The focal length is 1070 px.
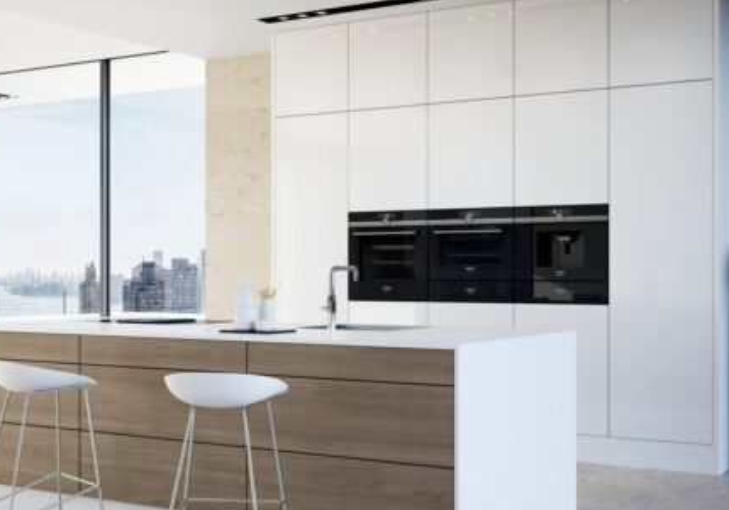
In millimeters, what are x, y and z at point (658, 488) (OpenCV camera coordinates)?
(1491, 1188, 5455)

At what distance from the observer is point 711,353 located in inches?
230

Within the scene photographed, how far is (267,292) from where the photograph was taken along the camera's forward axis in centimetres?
438

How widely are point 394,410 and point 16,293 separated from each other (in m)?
6.41

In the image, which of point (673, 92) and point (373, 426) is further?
point (673, 92)

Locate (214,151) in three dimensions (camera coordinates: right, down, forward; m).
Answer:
(-1.15, -0.80, 8.19)

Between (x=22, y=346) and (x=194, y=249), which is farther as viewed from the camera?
(x=194, y=249)

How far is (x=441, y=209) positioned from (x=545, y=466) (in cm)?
276

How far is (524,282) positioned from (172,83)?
12.1ft

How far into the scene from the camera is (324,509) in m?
3.90

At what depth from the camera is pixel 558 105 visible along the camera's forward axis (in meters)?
6.29

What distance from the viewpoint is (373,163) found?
6.92 meters

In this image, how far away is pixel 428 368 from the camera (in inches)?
145

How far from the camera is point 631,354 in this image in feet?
19.9

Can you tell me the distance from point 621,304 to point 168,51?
164 inches

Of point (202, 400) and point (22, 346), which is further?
point (22, 346)

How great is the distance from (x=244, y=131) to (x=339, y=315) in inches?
71.7

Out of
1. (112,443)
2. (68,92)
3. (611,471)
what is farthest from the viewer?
(68,92)

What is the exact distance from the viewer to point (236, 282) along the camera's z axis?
814 cm

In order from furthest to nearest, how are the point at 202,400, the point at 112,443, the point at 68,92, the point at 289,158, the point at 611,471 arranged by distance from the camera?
1. the point at 68,92
2. the point at 289,158
3. the point at 611,471
4. the point at 112,443
5. the point at 202,400

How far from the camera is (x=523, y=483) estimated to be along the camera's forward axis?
3.99 m

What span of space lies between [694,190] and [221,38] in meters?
3.44

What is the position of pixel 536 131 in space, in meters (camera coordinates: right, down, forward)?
(1.01, -0.73, 6.35)
